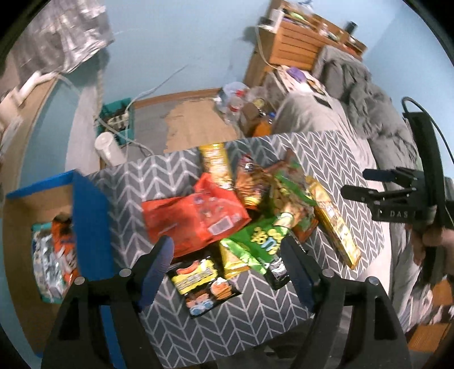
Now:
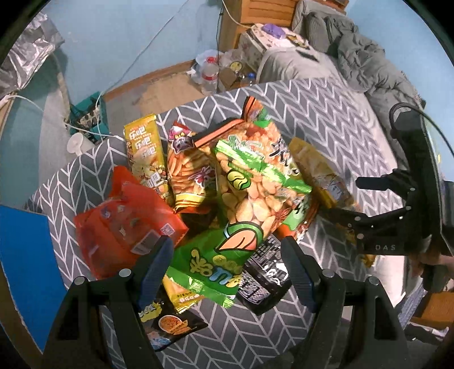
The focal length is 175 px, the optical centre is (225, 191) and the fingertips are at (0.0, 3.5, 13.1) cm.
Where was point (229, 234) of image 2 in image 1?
[280, 217]
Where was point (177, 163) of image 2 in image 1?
[243, 179]
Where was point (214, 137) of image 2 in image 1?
[271, 168]
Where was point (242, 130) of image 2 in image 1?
[285, 168]
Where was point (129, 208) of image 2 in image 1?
[218, 199]
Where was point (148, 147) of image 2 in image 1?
[222, 165]
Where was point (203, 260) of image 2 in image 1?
[262, 232]
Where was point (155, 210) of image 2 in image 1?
[233, 203]
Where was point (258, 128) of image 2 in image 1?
[293, 168]
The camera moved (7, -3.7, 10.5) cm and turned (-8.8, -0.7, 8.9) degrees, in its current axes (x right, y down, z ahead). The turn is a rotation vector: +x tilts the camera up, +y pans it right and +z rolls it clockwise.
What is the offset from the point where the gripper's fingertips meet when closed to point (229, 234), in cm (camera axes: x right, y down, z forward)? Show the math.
In image 1: (280, 217)
Lens distortion: small
Corrected for the turn = (280, 217) rotated by (8.8, 0.7, -8.9) degrees = (283, 181)
Disparity in x = 283 - 229 = 54 px
Pixels from centre = 283 - 225 = 58 px
Depth = (focal length × move right - pixels from centre × move ahead) / disparity = (175 × 7 - 58 × 10.5) / 54 = (1225 - 609) / 54 = 616 / 54 = 11.4 cm
Right of the camera = (x - centre x) × depth / focal length = (229 - 225) × 11.4 / 175 = 0.3 cm
Down from the camera = (y - centre y) × depth / focal length = (234 - 191) × 11.4 / 175 = 2.8 cm
Offset = (right, down, depth) - fingertips = (0.3, 2.8, 11.4) - (0.0, 3.5, 13.1) = (0.3, -0.7, -1.7) cm
Would the fingertips close on that exact spot? maybe
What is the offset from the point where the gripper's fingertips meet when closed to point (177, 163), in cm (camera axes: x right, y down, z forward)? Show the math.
In image 1: (243, 179)
Lens distortion: small
Corrected for the turn = (243, 179) rotated by (8.8, 0.7, -8.9) degrees = (241, 149)
Disparity in x = 241 - 177 = 64 px
Pixels from centre = 241 - 225 = 16 px
Depth = (focal length × move right - pixels from centre × move ahead) / disparity = (175 × 7 - 16 × 10.5) / 64 = (1225 - 168) / 64 = 1057 / 64 = 16.5 cm
Right of the camera ≈ -4.7 cm
Down from the camera ≈ -2.8 cm
Offset = (right, down, depth) - fingertips = (-4.7, -2.8, 16.5) - (0.0, 3.5, 13.1) = (-4.7, -6.3, 3.4) cm
Would the fingertips close on that exact spot? no
